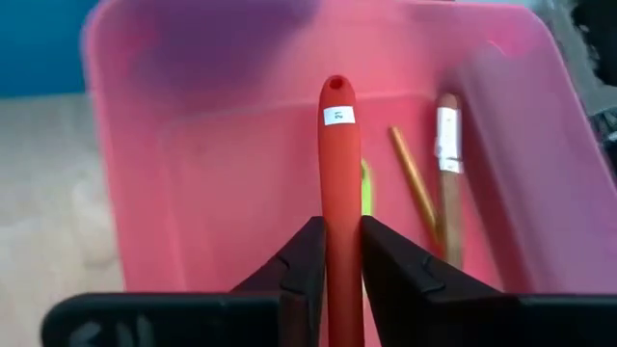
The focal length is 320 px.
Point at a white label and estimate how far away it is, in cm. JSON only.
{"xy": [336, 115], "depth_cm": 10.2}
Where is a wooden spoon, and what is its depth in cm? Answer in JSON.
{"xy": [448, 173], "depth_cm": 16.9}
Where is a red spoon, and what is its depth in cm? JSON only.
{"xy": [336, 183], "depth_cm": 9.8}
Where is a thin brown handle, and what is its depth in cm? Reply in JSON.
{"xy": [415, 183], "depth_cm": 16.4}
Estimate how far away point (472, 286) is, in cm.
6.1
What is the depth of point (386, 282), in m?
0.078
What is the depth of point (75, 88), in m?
0.125
